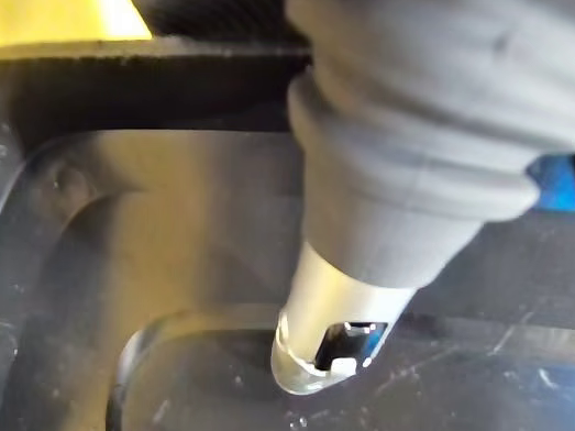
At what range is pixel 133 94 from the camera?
106 millimetres

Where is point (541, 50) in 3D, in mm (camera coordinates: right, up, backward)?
(25, 17, -32)

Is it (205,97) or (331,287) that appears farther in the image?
(205,97)

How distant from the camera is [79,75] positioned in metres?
0.110

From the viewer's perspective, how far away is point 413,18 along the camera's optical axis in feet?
0.091

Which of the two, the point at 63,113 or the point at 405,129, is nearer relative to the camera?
the point at 405,129

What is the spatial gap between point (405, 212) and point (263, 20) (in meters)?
0.056

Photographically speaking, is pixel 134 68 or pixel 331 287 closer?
pixel 331 287

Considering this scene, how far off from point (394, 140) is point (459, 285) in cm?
7.7

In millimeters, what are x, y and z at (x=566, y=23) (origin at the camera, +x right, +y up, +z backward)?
(34, 23, -38)

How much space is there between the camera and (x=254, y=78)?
0.081 m

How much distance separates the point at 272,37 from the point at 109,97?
67 millimetres

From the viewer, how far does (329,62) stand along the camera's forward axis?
0.034 m

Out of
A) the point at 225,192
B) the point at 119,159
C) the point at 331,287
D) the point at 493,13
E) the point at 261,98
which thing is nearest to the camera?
the point at 493,13

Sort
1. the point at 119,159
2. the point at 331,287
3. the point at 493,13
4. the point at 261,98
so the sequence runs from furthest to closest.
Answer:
the point at 119,159
the point at 261,98
the point at 331,287
the point at 493,13

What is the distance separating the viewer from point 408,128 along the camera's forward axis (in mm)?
36

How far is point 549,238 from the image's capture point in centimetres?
9.7

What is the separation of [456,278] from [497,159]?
73 millimetres

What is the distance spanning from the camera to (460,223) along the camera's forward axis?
3.9 cm

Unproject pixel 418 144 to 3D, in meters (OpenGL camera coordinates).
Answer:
(0.016, 0.009, -0.041)

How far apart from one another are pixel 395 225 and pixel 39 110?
13.7 cm

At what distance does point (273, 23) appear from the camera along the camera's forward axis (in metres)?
0.073
